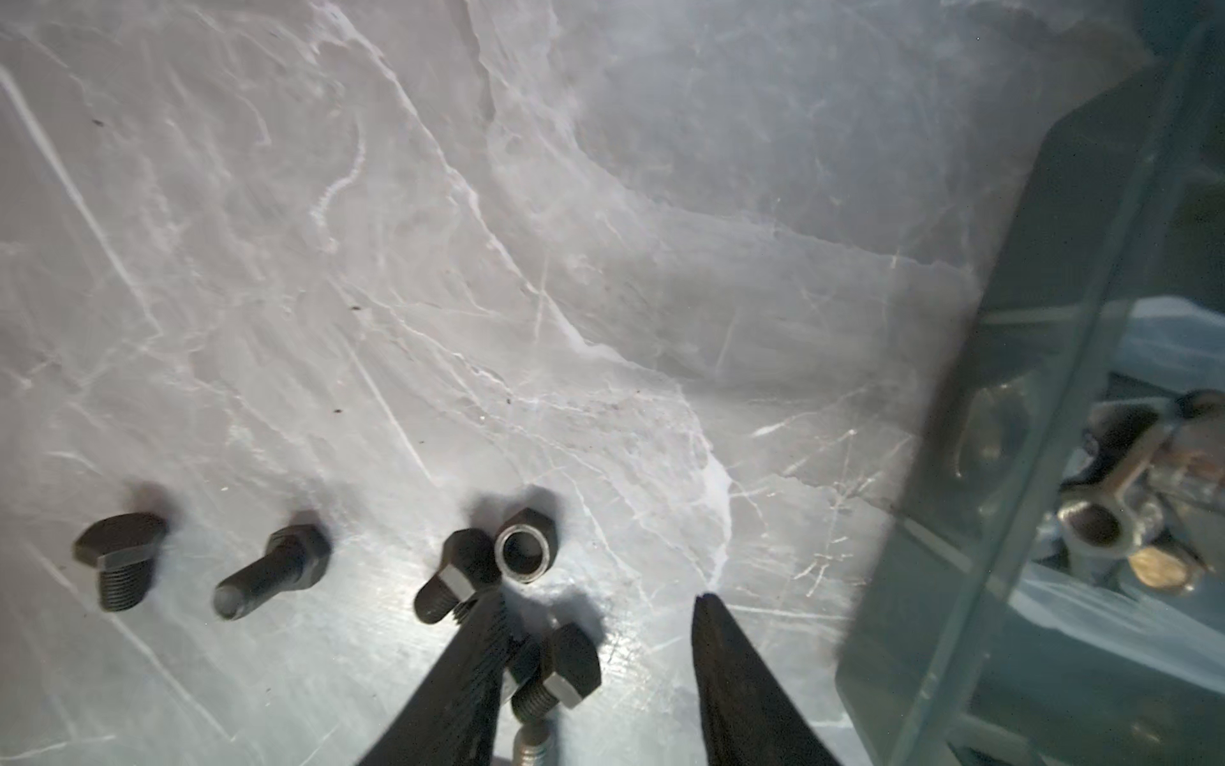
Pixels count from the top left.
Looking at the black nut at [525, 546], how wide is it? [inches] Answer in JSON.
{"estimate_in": 0.9}
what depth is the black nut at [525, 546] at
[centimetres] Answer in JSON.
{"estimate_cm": 15.9}
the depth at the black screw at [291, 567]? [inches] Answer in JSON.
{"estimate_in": 6.3}
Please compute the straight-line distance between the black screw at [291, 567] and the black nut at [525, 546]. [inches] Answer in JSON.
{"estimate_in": 3.4}
